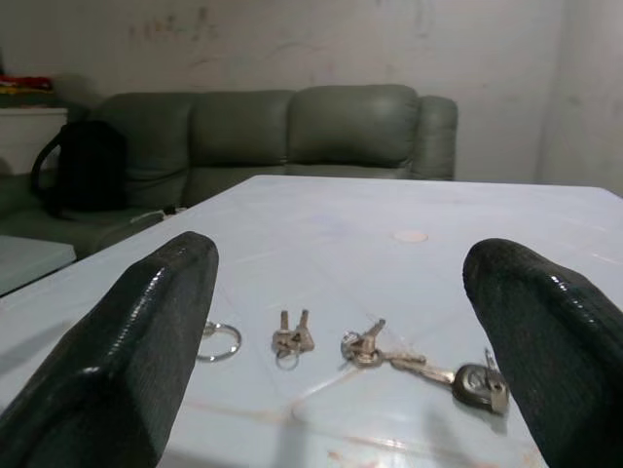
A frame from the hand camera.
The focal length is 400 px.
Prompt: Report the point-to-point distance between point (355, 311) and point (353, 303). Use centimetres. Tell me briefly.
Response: The distance is about 1.5 centimeters.

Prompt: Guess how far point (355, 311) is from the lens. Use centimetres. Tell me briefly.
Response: Looks like 37.6 centimeters.

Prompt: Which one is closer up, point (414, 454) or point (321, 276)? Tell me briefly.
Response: Point (414, 454) is closer to the camera.

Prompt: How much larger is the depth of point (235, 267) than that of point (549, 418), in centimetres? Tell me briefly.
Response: 40.5 centimeters farther.

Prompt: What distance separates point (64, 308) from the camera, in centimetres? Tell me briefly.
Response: Around 38.6 centimeters.

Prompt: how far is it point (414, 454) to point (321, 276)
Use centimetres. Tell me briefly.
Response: Somewhere around 24.0 centimeters.

